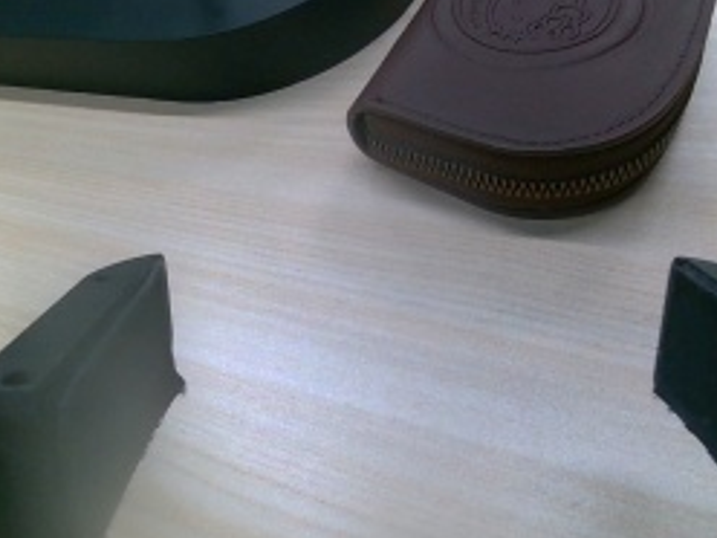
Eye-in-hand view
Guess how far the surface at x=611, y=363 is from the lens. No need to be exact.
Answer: 15 cm
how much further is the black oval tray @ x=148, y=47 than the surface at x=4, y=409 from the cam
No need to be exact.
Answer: 15 cm
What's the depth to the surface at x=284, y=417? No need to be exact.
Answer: 16 cm
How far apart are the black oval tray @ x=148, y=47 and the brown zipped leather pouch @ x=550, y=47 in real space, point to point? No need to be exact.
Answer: 14 cm
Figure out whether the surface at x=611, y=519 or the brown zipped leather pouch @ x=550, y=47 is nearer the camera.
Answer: the surface at x=611, y=519
